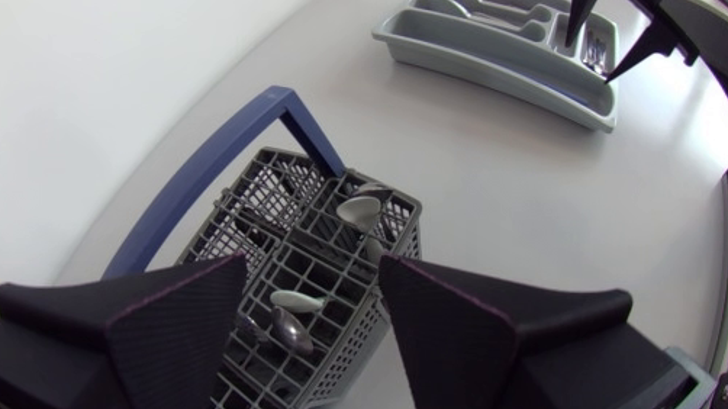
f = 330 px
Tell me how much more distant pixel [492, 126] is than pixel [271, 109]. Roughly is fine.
22 cm
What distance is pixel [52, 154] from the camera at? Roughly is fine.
35 cm
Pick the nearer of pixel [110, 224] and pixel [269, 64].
pixel [110, 224]
